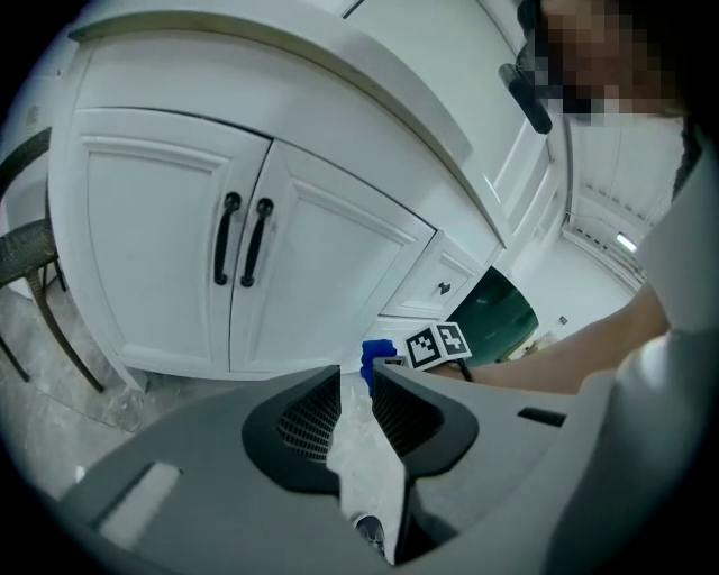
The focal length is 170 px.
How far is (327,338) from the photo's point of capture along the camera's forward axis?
37.3 cm

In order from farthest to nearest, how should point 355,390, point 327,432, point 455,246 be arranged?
point 355,390
point 455,246
point 327,432

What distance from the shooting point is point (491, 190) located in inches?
10.49

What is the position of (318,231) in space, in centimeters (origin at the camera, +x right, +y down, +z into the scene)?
(-5.6, -7.3, 22.1)

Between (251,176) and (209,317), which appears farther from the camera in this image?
(209,317)

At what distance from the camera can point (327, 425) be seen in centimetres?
9.2

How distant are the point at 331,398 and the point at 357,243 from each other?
0.212 meters

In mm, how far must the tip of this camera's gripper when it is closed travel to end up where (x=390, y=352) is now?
270

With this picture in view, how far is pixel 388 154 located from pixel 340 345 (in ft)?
1.313

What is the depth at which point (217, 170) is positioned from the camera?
0.128 meters

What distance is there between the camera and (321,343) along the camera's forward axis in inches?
14.81

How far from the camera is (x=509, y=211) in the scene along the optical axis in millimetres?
1070

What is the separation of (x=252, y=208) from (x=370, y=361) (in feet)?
1.170

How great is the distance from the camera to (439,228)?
0.985 feet

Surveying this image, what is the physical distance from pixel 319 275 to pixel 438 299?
0.348 meters

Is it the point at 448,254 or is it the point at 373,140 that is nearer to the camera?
the point at 373,140

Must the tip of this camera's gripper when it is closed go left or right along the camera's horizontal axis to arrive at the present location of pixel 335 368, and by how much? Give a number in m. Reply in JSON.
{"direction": "left", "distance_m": 0.024}

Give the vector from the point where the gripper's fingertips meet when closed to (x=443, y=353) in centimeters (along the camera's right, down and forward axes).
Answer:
(11.3, 4.4, 11.1)

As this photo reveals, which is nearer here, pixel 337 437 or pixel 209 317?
pixel 209 317

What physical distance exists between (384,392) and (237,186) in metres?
0.238

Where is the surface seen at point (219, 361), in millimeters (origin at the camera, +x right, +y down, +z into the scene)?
(-297, 160, 283)

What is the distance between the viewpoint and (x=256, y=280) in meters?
0.225

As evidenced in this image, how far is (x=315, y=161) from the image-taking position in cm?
16.4

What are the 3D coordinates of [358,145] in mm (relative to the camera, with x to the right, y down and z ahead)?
(-1, -168, 169)

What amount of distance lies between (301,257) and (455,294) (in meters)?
0.453

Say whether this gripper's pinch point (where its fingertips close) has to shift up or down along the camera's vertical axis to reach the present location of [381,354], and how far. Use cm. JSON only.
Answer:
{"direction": "down", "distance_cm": 9.8}

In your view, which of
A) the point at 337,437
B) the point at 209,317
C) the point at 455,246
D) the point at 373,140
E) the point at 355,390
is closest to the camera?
the point at 373,140
